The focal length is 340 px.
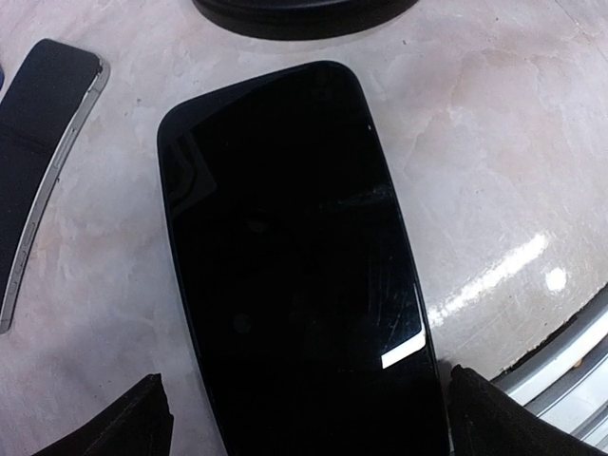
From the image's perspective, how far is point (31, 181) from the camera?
0.11 m

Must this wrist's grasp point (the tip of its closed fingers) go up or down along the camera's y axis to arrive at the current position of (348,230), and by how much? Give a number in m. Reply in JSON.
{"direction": "up", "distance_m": 0.050}

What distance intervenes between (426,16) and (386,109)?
1.84 inches

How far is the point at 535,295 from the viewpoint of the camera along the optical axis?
94 mm

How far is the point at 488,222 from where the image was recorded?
0.10 m

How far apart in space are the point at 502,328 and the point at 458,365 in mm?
20

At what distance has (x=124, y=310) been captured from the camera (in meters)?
0.11

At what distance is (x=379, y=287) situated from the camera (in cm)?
9.5

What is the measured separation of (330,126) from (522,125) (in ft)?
0.23

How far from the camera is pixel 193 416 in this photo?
104 mm

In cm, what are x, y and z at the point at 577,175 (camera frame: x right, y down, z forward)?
(10.1, -2.0, 9.5)

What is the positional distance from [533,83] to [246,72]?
109 mm

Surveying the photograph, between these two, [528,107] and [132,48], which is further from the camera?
[132,48]

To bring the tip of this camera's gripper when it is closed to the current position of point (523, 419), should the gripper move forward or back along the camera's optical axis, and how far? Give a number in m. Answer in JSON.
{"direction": "back", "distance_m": 0.036}

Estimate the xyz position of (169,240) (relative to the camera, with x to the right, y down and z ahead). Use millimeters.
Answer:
(-47, 4, 110)

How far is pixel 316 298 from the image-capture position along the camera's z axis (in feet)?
0.32

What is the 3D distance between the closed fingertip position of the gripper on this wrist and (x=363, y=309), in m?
0.03

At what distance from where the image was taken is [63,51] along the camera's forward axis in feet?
0.38

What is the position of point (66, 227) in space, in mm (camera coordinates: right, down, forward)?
(-99, 0, 116)

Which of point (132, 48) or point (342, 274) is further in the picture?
point (132, 48)

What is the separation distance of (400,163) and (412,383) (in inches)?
2.71

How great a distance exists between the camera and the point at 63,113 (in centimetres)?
11.2

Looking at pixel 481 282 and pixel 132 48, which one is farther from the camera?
pixel 132 48

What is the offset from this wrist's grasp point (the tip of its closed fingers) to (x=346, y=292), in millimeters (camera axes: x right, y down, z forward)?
(11, -32, 2)
